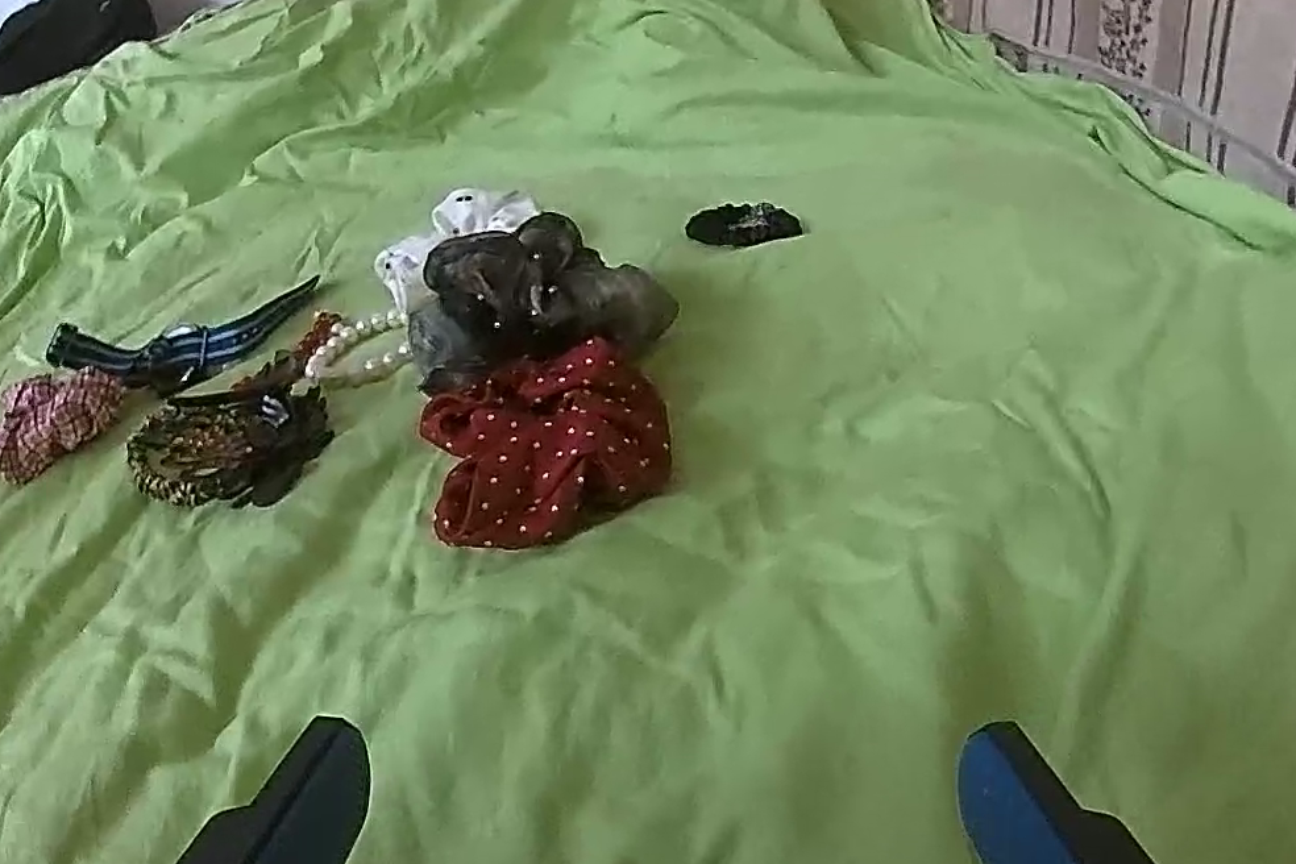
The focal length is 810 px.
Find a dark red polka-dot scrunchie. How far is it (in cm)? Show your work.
Pixel: (564, 441)
Opposite edges: (446, 477), (665, 412)
Size in pixels = √((665 − 446)² + (477 − 412)²) = 228 px
Actual size ≈ 7.2 cm
Depth = focal length × actual size / size in pixels = 810 × 7.2 / 228 = 25.6 cm
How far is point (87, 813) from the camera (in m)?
0.169
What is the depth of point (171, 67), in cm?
52.3
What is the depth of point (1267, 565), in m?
0.177
